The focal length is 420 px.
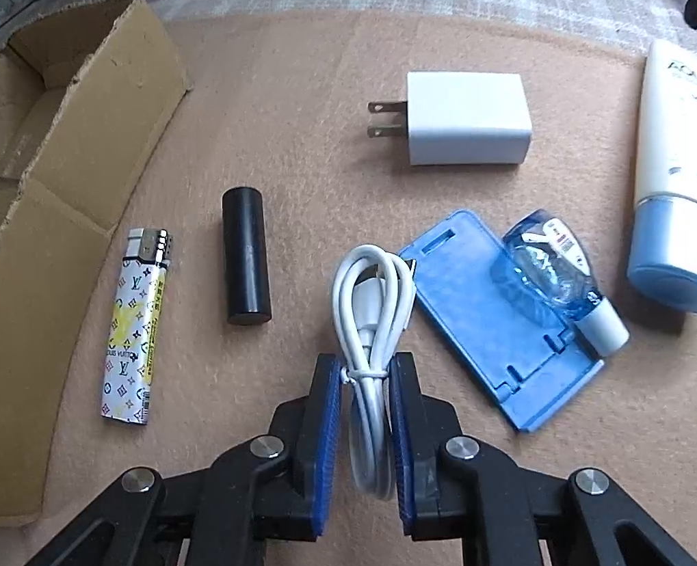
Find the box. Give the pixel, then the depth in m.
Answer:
(19, 219), 0.119 m

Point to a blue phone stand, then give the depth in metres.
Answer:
[498,321], 0.136 metres

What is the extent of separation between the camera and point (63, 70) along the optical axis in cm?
21.8

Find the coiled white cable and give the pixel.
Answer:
(371, 321)

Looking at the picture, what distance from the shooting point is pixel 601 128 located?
0.509 feet

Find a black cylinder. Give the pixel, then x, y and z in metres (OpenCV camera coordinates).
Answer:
(245, 254), at (-0.037, -0.010, 0.150)

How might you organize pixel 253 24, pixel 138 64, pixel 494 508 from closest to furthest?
pixel 494 508
pixel 138 64
pixel 253 24

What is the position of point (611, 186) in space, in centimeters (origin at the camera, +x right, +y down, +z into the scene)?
(10.9, -3.8, 14.7)

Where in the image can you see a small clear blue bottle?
(550,271)

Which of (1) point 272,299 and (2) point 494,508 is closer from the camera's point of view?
(2) point 494,508

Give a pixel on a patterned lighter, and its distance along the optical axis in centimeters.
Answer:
[135,325], 15.4 centimeters

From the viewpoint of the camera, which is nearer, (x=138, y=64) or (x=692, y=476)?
(x=692, y=476)

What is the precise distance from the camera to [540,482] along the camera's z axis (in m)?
0.071

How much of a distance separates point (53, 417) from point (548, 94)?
10.72 inches

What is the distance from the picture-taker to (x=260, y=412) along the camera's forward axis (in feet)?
0.475

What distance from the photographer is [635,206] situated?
13.0cm

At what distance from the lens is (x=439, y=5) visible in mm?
197

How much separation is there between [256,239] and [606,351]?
13.0 cm

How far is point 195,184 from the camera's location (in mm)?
181

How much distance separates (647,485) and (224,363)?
164 mm

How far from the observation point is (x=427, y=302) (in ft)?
0.466

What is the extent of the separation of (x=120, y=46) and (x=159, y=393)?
5.82 inches

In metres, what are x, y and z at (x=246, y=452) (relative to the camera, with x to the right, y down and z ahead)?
(-0.020, 0.034, 0.077)
